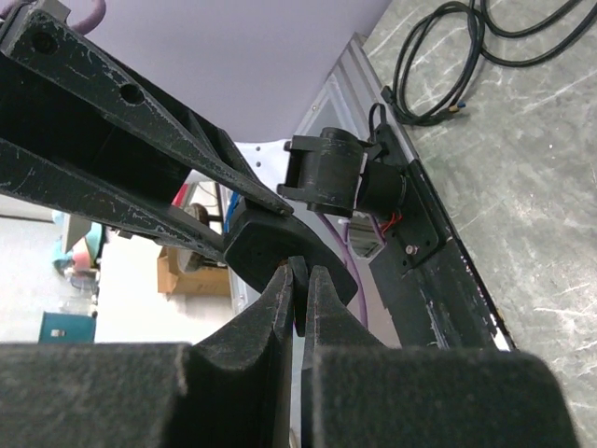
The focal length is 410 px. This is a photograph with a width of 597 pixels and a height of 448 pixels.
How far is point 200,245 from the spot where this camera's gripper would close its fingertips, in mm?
53

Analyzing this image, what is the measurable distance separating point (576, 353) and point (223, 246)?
0.934 ft

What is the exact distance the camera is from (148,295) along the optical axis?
9.159 feet

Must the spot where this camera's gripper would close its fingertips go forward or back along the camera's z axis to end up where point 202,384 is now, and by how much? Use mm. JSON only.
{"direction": "back", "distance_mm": 112}

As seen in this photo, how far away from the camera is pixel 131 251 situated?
2.98m

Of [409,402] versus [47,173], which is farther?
[47,173]

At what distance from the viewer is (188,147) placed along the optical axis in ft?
0.56

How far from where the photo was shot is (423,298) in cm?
43.0

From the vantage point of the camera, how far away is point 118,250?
295.0cm

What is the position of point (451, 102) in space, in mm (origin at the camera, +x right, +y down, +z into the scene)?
(166, -132, 430)

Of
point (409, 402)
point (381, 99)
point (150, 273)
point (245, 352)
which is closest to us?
point (409, 402)

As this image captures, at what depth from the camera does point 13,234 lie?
295.6 cm

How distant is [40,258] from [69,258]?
0.632 ft

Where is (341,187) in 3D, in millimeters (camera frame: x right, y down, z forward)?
(44, -37, 406)

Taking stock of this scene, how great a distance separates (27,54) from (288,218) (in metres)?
0.12

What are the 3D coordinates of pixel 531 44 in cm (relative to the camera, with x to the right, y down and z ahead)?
(21.8, -16.8, 36.4)

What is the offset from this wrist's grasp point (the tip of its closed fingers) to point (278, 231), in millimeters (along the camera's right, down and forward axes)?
(-11, -15, 23)

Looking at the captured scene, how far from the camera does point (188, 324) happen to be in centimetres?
276.7

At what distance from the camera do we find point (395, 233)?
0.48 meters

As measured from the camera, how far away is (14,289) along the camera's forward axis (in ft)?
8.81

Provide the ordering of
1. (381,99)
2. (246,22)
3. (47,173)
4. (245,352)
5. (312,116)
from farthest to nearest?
(312,116)
(246,22)
(381,99)
(47,173)
(245,352)

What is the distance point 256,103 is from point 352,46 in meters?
0.19

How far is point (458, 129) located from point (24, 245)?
129.18 inches

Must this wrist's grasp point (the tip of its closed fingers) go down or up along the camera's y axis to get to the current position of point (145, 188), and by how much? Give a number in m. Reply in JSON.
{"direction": "up", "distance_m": 0.036}

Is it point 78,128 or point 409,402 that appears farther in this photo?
point 78,128

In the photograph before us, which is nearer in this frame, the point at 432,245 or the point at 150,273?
the point at 432,245

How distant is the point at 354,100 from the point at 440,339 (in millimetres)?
375
